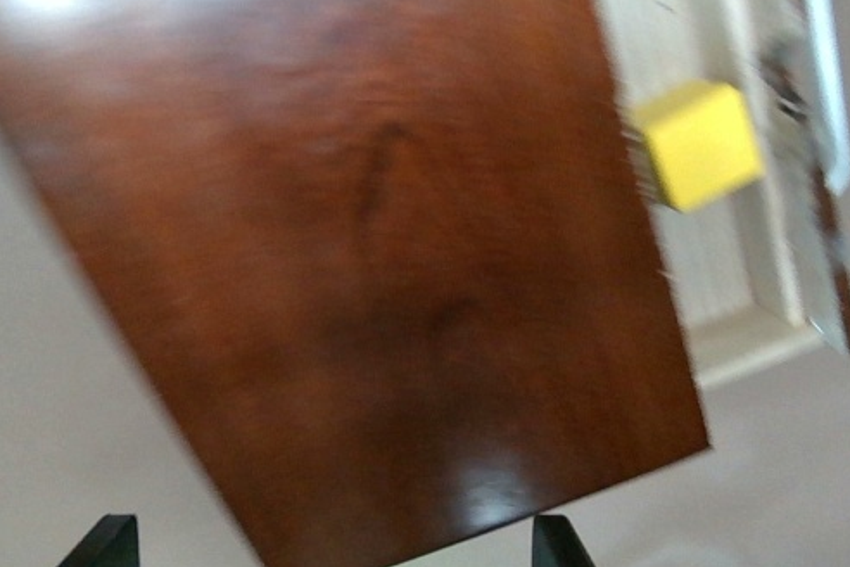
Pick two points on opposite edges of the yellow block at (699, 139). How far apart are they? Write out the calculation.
Actual size ≈ 6.4 cm
Endpoints: (680, 87), (720, 195)
Size in the image = √((720 − 680)² + (195 − 87)²) = 115 px
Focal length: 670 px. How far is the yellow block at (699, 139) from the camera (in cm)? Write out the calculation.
Depth = focal length × actual size ÷ size in the image = 670 × 6.4 ÷ 115 = 37.3 cm
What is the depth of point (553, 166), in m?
0.300
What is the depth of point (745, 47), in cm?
33.8
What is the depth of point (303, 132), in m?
0.288
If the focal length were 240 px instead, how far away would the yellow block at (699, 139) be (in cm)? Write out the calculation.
Depth = focal length × actual size ÷ size in the image = 240 × 6.4 ÷ 115 = 13.4 cm
